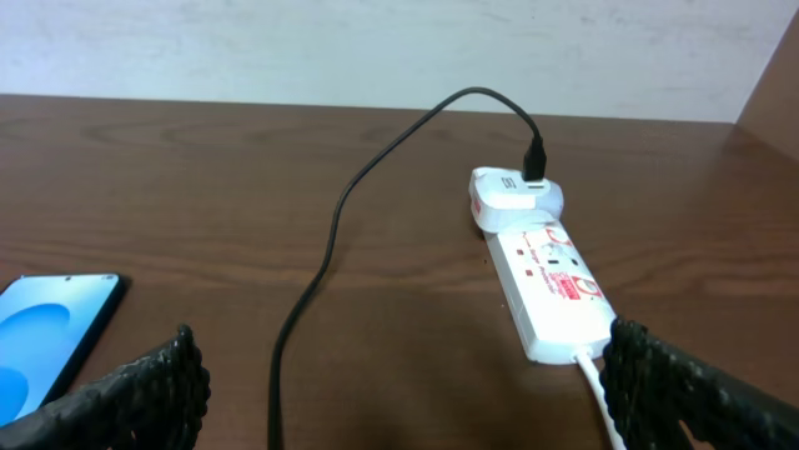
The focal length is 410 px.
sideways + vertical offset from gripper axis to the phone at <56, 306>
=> Shift 22.8 cm left and 9.1 cm down.
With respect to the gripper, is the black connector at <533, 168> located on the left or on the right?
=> My answer: right.
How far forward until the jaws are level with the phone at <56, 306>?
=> Close to 14.8 cm.
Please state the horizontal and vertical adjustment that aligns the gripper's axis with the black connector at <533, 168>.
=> Move 10.9 cm right and 2.4 cm down.
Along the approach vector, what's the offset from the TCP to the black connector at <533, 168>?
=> Still 24.4 cm.
